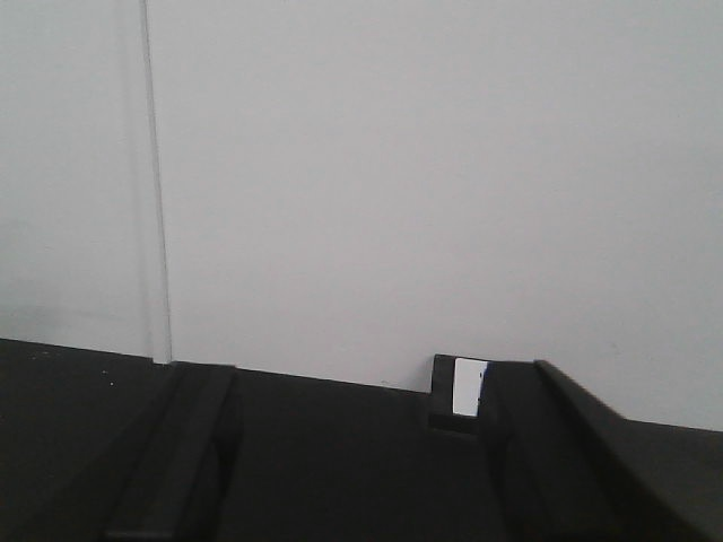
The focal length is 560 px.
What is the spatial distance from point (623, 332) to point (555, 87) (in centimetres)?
34.6

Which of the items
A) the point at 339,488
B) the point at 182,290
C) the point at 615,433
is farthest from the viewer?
the point at 182,290

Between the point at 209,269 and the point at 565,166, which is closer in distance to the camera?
the point at 565,166

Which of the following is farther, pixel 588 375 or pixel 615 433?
pixel 588 375

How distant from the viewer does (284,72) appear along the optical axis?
74.9 cm

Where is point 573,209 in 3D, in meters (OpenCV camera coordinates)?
(0.278, -0.060, 0.737)

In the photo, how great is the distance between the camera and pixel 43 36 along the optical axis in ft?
2.58

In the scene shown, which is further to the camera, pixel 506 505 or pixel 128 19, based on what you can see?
pixel 128 19

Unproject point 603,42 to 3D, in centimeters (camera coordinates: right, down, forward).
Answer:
(29.0, -25.5, 67.4)

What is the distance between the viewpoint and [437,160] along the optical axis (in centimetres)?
74.9

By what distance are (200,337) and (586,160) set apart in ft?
2.06

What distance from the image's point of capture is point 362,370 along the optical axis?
2.841 ft

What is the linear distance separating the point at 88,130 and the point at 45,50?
12.1 cm

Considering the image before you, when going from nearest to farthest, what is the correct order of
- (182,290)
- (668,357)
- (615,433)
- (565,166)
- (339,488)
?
(615,433), (339,488), (565,166), (668,357), (182,290)

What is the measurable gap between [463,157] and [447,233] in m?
0.11

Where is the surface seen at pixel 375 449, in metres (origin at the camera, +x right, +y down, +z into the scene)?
(0.018, 0.252, 0.724)

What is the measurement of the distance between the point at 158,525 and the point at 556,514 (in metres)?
0.05

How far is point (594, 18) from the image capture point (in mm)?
669

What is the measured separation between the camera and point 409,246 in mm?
792

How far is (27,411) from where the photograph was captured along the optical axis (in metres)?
0.77

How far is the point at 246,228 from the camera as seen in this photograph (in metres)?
0.83

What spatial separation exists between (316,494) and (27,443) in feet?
1.23

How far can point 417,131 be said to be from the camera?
74.2 centimetres
